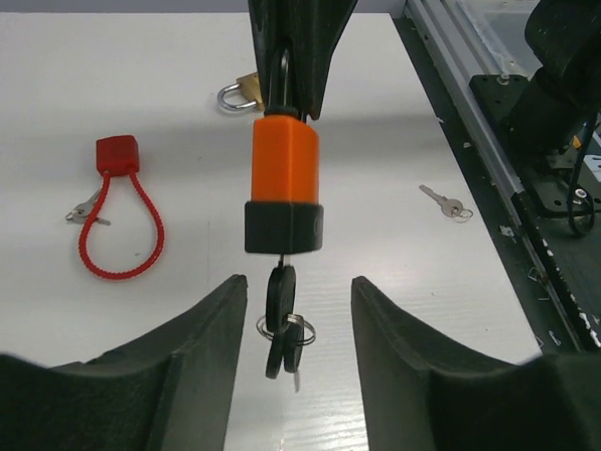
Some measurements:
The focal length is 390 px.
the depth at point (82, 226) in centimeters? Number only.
31.7
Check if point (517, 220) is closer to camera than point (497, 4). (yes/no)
yes
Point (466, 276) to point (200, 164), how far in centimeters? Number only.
25.0
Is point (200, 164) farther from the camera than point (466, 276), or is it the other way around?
point (200, 164)
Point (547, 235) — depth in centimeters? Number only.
33.6
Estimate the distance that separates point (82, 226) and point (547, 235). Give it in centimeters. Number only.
39.3
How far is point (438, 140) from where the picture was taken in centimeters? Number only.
40.0
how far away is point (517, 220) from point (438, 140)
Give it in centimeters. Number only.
11.1
